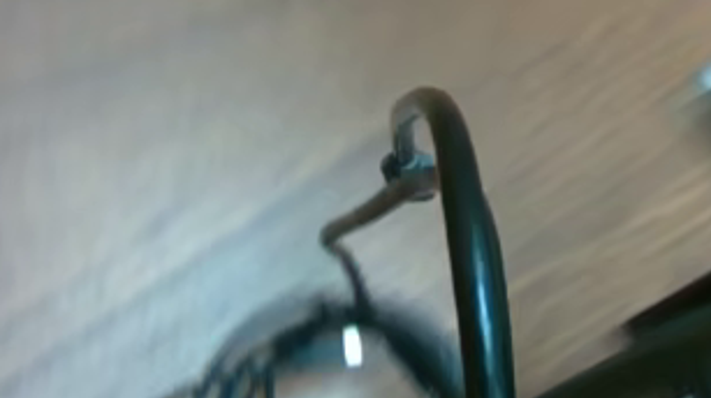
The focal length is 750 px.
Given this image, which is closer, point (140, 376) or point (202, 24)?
point (140, 376)

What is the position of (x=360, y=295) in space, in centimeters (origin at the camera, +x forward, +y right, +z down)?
(40.5, 0.4, 5.1)

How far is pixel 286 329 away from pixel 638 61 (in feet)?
0.960

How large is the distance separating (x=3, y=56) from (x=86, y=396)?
17.7 centimetres

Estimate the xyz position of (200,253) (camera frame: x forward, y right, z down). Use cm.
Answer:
(40.1, -7.5, 2.8)

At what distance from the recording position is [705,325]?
0.174 metres

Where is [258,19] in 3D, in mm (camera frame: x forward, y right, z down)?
(452, -52, -101)

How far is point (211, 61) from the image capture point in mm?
438

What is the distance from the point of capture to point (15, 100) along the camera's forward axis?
413 mm

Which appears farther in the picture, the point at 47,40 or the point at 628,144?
the point at 628,144

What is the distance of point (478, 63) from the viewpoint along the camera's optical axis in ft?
1.533

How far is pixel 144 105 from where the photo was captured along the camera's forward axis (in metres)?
0.423

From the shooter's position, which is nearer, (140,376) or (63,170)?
(140,376)

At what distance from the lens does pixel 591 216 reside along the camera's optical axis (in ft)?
1.458

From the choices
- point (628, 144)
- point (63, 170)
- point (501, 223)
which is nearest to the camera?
point (63, 170)

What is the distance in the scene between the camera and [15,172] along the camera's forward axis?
40.1cm

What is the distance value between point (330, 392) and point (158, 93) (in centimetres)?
18.1

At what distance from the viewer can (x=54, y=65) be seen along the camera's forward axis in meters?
0.423

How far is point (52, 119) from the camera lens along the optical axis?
41.3cm

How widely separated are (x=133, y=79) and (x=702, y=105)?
356 millimetres

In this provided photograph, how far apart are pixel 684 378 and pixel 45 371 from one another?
11.63 inches

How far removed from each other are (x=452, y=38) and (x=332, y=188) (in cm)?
12.8

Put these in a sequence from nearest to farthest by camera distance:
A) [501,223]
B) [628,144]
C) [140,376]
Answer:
[140,376]
[501,223]
[628,144]
